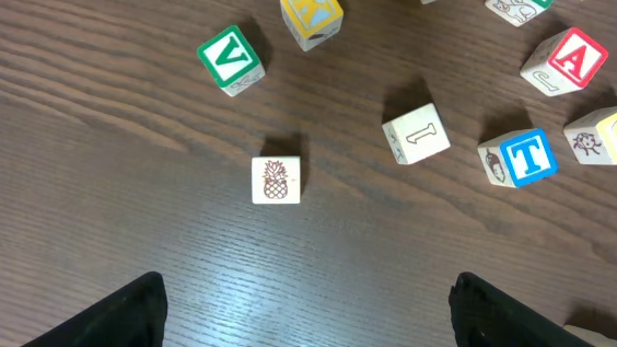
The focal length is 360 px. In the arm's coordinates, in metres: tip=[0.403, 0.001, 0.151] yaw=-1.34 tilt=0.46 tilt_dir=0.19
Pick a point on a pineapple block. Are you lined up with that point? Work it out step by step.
Pineapple block: pixel (277, 169)
Going straight down, the gripper lands at: (299, 216)
Gap right in the picture ≈ -0.015 m
Gap up in the picture ≈ 0.033 m
Picture right, in the arm's axes = (cos(yaw), sin(yaw)) = (cos(-1.34), sin(-1.34)) = (0.229, -0.973)
Picture up, in the arm's axes = (-sin(yaw), cos(yaw)) = (0.973, 0.229)
Move = gap right × picture right + gap up × picture up = -0.015 × (0.229, -0.973) + 0.033 × (0.973, 0.229) = (0.029, 0.022) m
New position = tip + move = (0.403, 0.001) + (0.029, 0.022) = (0.432, 0.023) m
Distance to move = √(0.029² + 0.022²) = 0.036 m
Lined up (within 0.02 m)? 0.036 ≥ 0.02, so no
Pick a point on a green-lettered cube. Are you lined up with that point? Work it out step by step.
Green-lettered cube: pixel (231, 60)
Going straight down, the gripper lands at: (299, 216)
Gap right in the picture ≈ -0.044 m
Gap up in the picture ≈ 0.101 m
Picture right, in the arm's axes = (cos(yaw), sin(yaw)) = (cos(-1.34), sin(-1.34)) = (0.229, -0.973)
Picture up, in the arm's axes = (-sin(yaw), cos(yaw)) = (0.973, 0.229)
Move = gap right × picture right + gap up × picture up = -0.044 × (0.229, -0.973) + 0.101 × (0.973, 0.229) = (0.088, 0.066) m
New position = tip + move = (0.403, 0.001) + (0.088, 0.066) = (0.491, 0.067) m
Distance to move = √(0.088² + 0.066²) = 0.110 m
Lined up (within 0.02 m)? 0.110 ≥ 0.02, so no
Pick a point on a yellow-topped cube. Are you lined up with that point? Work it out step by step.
Yellow-topped cube: pixel (311, 9)
Going straight down, the gripper lands at: (299, 216)
Gap right in the picture ≈ 0.006 m
Gap up in the picture ≈ 0.133 m
Picture right, in the arm's axes = (cos(yaw), sin(yaw)) = (cos(-1.34), sin(-1.34)) = (0.229, -0.973)
Picture up, in the arm's axes = (-sin(yaw), cos(yaw)) = (0.973, 0.229)
Move = gap right × picture right + gap up × picture up = 0.006 × (0.229, -0.973) + 0.133 × (0.973, 0.229) = (0.131, 0.025) m
New position = tip + move = (0.403, 0.001) + (0.131, 0.025) = (0.534, 0.026) m
Distance to move = √(0.131² + 0.025²) = 0.133 m
Lined up (within 0.02 m)? 0.133 ≥ 0.02, so no
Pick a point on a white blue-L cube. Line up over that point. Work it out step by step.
White blue-L cube: pixel (517, 158)
Going straight down, the gripper lands at: (299, 216)
Gap right in the picture ≈ 0.137 m
Gap up in the picture ≈ 0.043 m
Picture right, in the arm's axes = (cos(yaw), sin(yaw)) = (cos(-1.34), sin(-1.34)) = (0.229, -0.973)
Picture up, in the arm's axes = (-sin(yaw), cos(yaw)) = (0.973, 0.229)
Move = gap right × picture right + gap up × picture up = 0.137 × (0.229, -0.973) + 0.043 × (0.973, 0.229) = (0.073, -0.123) m
New position = tip + move = (0.403, 0.001) + (0.073, -0.123) = (0.476, -0.122) m
Distance to move = √(0.073² + (-0.123)²) = 0.143 m
Already lined up (within 0.02 m)? 0.143 ≥ 0.02, so no
